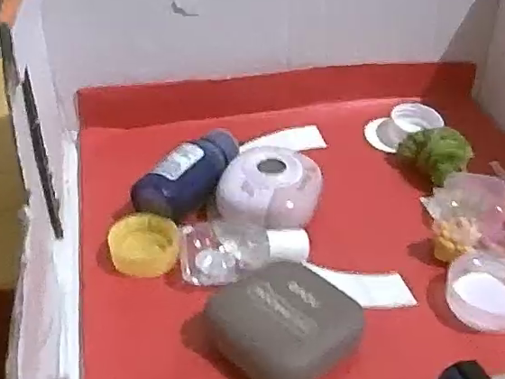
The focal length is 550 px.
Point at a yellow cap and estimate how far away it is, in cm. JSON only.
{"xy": [142, 242], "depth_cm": 23.7}
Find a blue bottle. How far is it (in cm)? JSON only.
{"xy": [184, 173], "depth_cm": 24.5}
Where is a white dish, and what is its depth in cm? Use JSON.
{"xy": [491, 293], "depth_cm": 20.6}
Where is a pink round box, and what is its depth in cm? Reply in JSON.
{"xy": [270, 189], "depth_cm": 23.7}
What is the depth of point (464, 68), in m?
0.328
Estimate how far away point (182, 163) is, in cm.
24.9
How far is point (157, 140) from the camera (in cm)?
30.8
